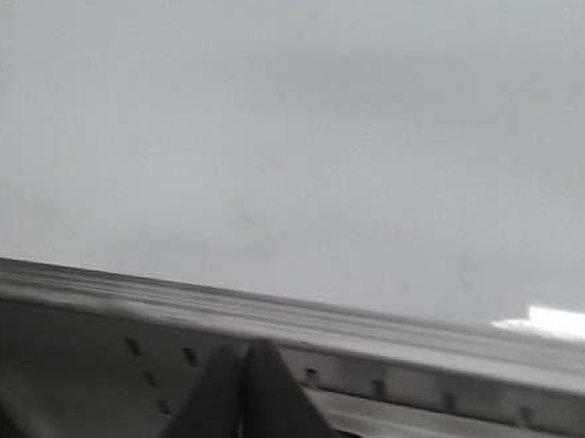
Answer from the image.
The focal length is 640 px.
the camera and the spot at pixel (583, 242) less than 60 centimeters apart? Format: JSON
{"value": true}
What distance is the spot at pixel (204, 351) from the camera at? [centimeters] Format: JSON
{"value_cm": 40.7}
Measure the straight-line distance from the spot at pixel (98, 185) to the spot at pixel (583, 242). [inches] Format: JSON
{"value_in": 8.0}
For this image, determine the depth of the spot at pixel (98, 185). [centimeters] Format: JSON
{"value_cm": 28.9}
